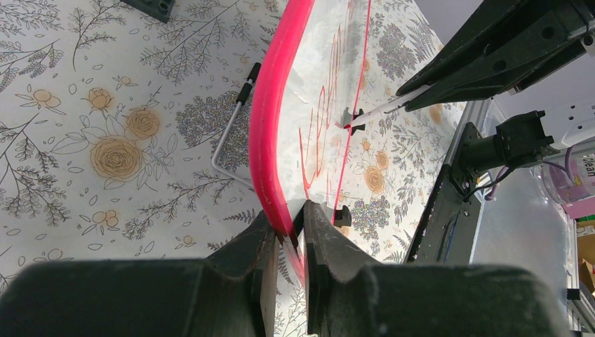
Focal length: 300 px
Input: The marker seen at column 397, row 103 — depth (centimeters)? A rough figure will do. Return JSON.
Output: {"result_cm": 27}
Input: left or right of the gripper, the marker seen at column 397, row 103? Return JSON.
Output: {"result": "right"}
